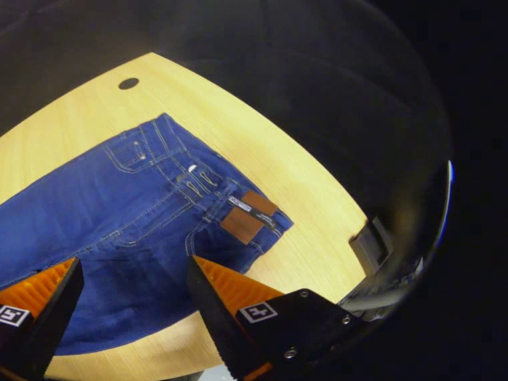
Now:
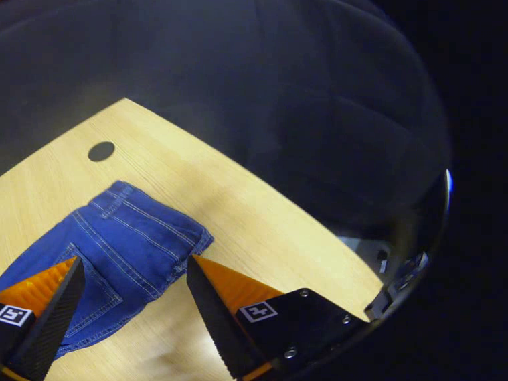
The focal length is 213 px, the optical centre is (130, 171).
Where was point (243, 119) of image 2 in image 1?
[254, 78]
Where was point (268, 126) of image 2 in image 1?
[277, 87]
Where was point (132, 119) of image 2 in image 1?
[160, 68]
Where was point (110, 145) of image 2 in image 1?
[137, 84]
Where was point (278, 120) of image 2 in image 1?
[286, 83]
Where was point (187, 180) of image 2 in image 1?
[189, 103]
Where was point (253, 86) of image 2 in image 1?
[260, 50]
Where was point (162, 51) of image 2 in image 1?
[180, 18]
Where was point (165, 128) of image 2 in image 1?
[180, 73]
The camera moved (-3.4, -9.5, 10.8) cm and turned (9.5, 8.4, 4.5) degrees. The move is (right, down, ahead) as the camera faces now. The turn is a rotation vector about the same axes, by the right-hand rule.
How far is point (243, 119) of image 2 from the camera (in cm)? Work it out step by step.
Same point in image 1: (254, 78)
Lens distortion: too large to triangulate
Depth ≈ 50.3 cm
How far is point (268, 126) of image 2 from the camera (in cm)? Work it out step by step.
Same point in image 1: (277, 87)
Lens distortion: too large to triangulate
Depth ≈ 50.9 cm
